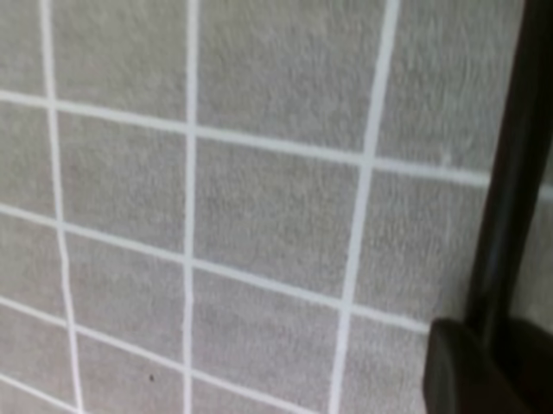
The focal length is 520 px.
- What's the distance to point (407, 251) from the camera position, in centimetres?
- Somewhere near 14.2 centimetres.
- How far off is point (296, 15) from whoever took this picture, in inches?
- 5.2 inches or so.
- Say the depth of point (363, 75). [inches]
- Close to 5.2 inches.
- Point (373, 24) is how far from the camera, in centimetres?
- It's about 12.6 centimetres away.
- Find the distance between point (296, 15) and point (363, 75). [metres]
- ~0.023 metres
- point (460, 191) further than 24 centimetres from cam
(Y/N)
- N
